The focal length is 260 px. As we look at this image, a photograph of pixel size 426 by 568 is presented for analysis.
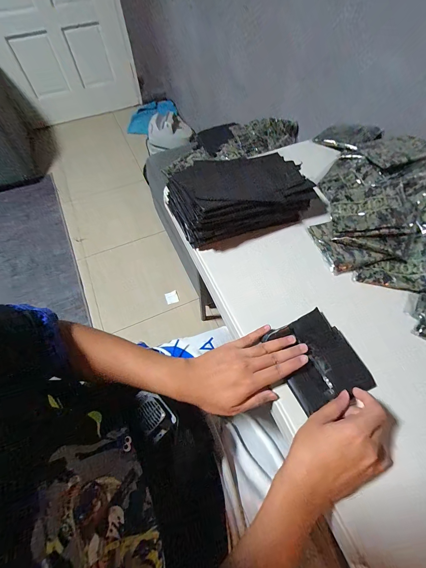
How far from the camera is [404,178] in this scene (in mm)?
538

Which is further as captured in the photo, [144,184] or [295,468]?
[144,184]

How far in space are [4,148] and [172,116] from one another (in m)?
1.158

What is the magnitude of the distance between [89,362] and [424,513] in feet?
1.720

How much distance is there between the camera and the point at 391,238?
484mm

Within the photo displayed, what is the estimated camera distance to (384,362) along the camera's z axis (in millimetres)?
445

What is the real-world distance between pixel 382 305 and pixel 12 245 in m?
1.837

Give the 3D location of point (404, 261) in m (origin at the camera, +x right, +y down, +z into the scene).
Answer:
(0.364, -0.044, 0.490)

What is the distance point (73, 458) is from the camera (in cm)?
30.9

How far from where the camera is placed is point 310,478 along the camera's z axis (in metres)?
0.297

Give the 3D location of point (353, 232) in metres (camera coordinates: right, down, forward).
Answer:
(0.273, -0.101, 0.500)

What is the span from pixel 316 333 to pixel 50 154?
227.0cm

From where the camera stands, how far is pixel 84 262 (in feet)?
5.030

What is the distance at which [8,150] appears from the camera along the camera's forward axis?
5.691 feet

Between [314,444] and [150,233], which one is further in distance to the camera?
[150,233]

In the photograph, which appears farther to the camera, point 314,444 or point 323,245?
point 323,245

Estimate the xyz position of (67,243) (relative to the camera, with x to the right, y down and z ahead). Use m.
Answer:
(-0.844, -0.238, 1.500)

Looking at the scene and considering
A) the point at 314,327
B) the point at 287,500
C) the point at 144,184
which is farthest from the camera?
the point at 144,184

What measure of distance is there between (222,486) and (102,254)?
4.616ft

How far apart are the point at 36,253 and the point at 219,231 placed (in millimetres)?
1407

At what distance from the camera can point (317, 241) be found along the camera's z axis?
53.2cm

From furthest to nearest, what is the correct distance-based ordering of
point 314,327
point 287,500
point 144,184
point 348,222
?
point 144,184 → point 348,222 → point 314,327 → point 287,500

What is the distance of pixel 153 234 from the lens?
5.069 feet
